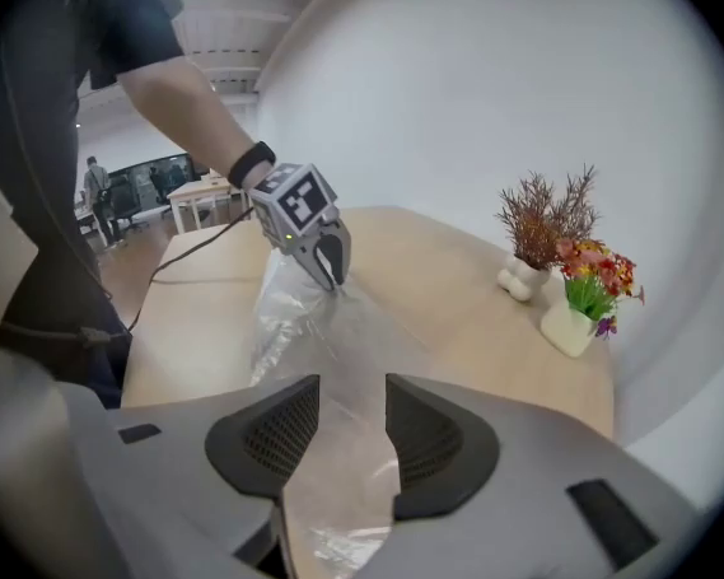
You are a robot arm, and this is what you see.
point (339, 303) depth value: 31.0 centimeters
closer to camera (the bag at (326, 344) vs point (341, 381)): point (341, 381)
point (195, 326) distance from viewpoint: 22.8 centimeters
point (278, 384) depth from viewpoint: 8.7 centimeters
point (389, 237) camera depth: 57.4 centimeters
